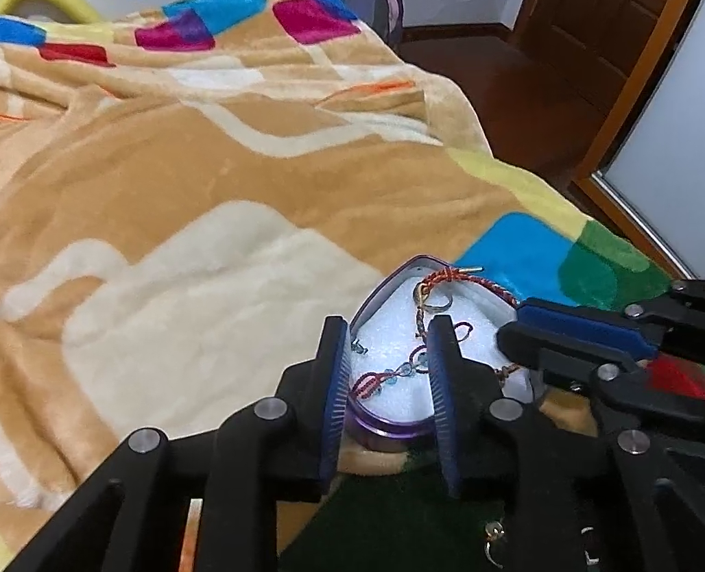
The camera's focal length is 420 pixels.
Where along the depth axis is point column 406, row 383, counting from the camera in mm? About 186 millimetres
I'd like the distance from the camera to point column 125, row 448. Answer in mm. About 67 millimetres
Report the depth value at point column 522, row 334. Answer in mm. About 145 millimetres
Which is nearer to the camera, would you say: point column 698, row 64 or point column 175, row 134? Point column 175, row 134
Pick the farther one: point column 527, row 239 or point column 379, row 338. Point column 527, row 239
